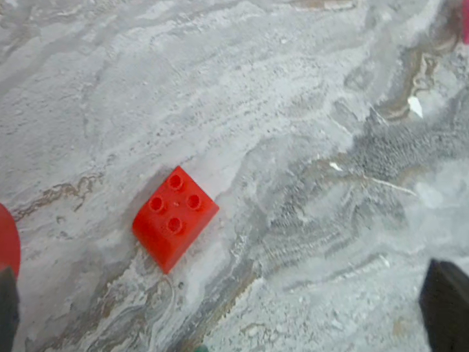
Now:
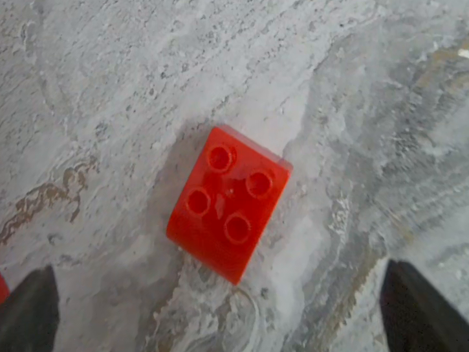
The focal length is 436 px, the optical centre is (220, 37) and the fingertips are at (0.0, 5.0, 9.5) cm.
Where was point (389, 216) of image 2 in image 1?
[268, 252]
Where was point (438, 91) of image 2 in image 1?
[313, 183]
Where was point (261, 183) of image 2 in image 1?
[195, 204]
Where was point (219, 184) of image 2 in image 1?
[172, 197]
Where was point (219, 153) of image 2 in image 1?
[176, 178]
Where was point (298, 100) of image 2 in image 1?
[232, 169]
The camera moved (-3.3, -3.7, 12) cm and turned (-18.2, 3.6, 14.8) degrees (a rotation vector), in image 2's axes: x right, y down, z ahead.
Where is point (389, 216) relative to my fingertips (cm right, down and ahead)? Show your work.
Match in image 1: (268, 252)
Lens distortion: small
Corrected for the turn = (268, 252) rotated by (18.2, -3.6, -14.8) degrees = (269, 85)
Parallax in y = 85 - 216 = -131 px
Pixels from centre = 85 - 37 = 48 px
Depth = (focal length * move down - pixels from centre * move ahead) / parallax = (436 * (-3.7) - 48 * 12) / (-131) = (-1613.2 - 576) / (-131) = -2189.2 / (-131) = 16.7 cm
Right of the camera ≈ 6.5 cm
Down from the camera ≈ 6.4 cm
From the fingertips = (right, down, depth) - fingertips = (6.5, 6.4, 16.7) - (0.0, 5.0, 9.5) = (6.5, 1.4, 7.2) cm
Is that point where the fingertips would close? no
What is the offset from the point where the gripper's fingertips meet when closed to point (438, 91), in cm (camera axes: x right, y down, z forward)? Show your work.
Match in image 1: (313, 183)
Lens distortion: small
Corrected for the turn = (313, 183) rotated by (18.2, -3.6, -14.8) degrees = (296, 17)
Parallax in x = 296 - 438 = -142 px
Pixels from centre = 296 - 220 = 76 px
Depth = (focal length * move right - pixels from centre * move ahead) / parallax = (436 * (-3.3) - 76 * 12) / (-142) = (-1438.8 - 912) / (-142) = -2350.8 / (-142) = 16.6 cm
Right of the camera ≈ 8.4 cm
Down from the camera ≈ 1.9 cm
From the fingertips = (right, down, depth) - fingertips = (8.4, 1.9, 16.6) - (0.0, 5.0, 9.5) = (8.4, -3.1, 7.1) cm
Is that point where the fingertips would close? no
